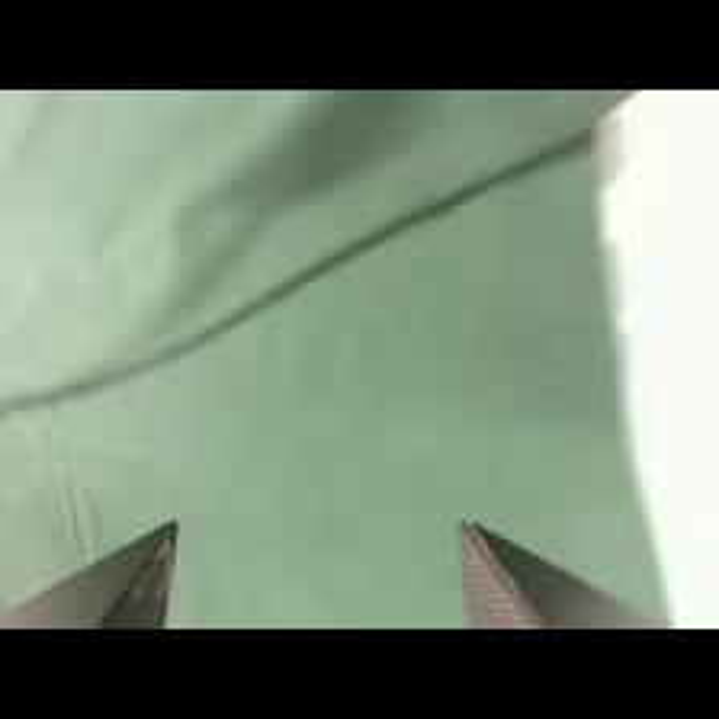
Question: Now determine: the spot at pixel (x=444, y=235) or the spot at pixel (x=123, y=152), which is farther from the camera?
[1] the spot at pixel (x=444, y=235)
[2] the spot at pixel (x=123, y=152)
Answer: 2

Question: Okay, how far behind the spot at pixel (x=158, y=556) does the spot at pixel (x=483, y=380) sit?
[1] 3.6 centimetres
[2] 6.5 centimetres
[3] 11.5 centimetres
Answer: 2

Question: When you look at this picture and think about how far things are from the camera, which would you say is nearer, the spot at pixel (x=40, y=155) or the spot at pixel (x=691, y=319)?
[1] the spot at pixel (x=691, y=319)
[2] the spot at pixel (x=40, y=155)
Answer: 1

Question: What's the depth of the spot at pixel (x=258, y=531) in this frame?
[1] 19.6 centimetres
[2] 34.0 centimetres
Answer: 2

